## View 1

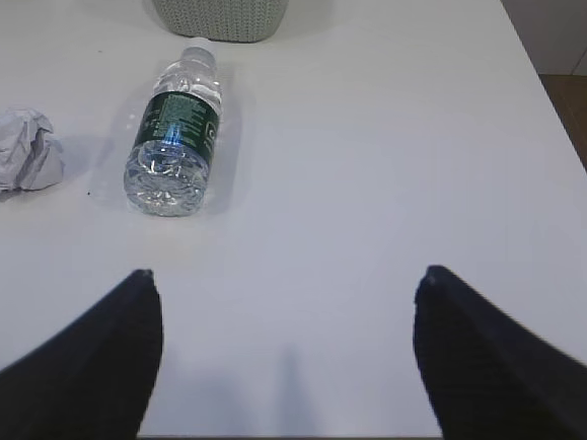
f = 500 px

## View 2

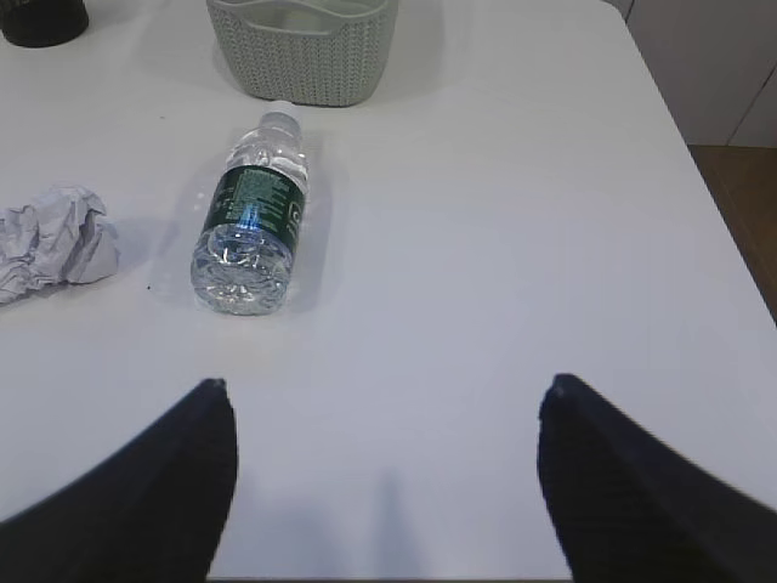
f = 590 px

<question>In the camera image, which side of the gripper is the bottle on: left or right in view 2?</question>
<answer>left</answer>
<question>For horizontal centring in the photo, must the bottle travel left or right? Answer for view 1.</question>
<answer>right</answer>
